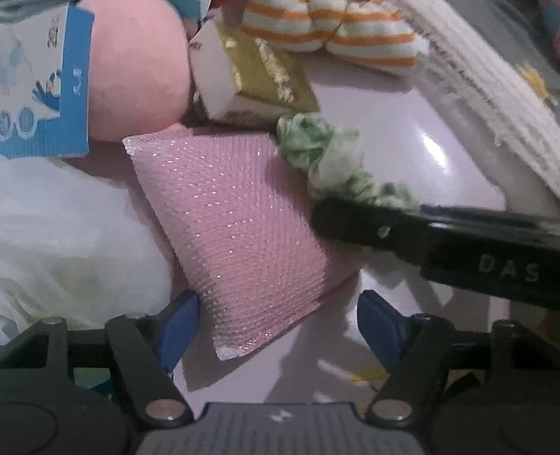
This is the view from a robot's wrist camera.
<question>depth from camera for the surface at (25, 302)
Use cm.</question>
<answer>9.9 centimeters</answer>
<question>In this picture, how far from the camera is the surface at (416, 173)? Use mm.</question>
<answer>239 millimeters</answer>
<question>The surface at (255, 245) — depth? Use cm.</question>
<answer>16.9 centimeters</answer>
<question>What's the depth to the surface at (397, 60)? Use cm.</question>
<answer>23.6 centimeters</answer>
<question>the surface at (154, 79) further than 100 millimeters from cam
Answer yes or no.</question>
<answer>yes</answer>
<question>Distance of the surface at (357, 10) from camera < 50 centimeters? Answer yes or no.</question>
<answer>yes</answer>
